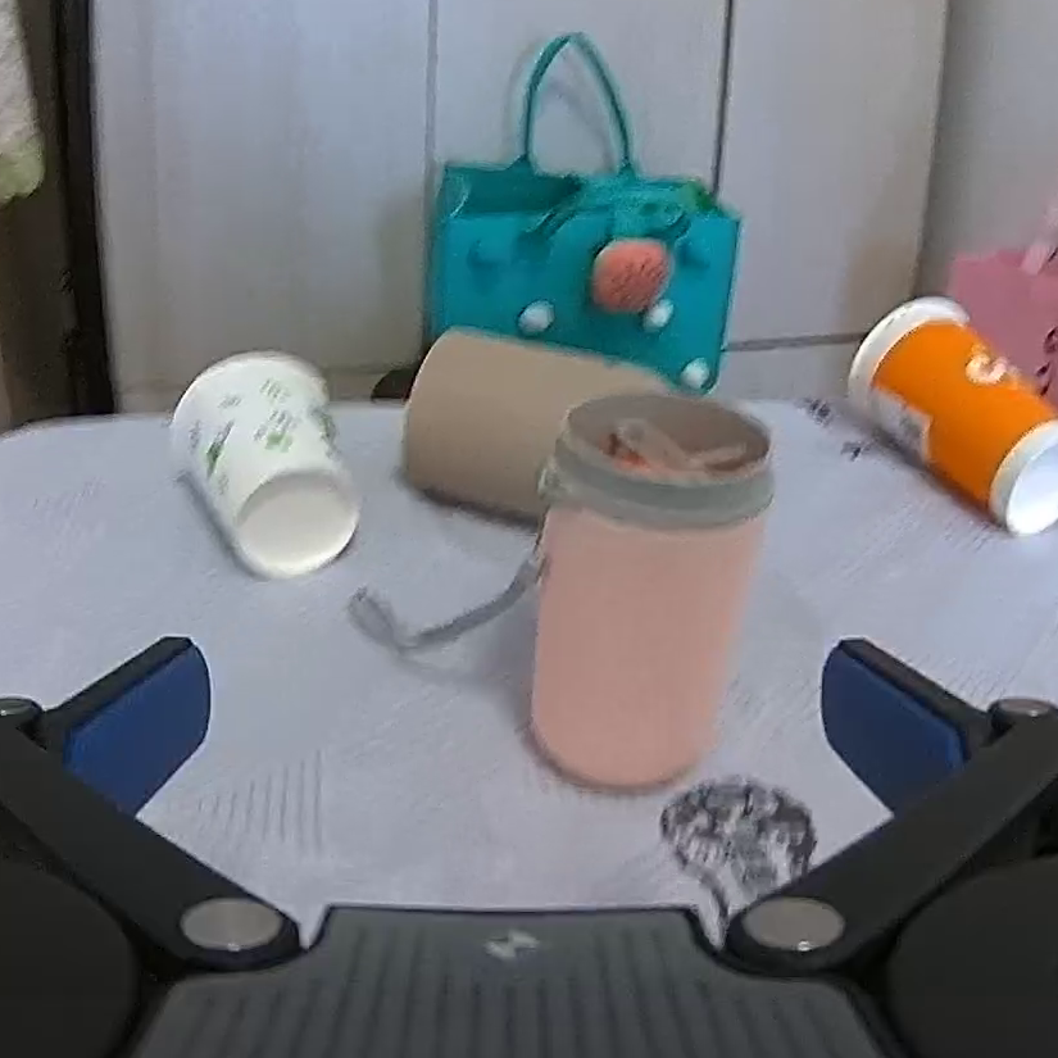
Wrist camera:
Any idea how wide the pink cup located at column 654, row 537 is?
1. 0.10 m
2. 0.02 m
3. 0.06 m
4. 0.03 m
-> 3. 0.06 m
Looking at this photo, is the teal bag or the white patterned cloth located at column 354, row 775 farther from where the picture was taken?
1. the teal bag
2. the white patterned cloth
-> 1. the teal bag
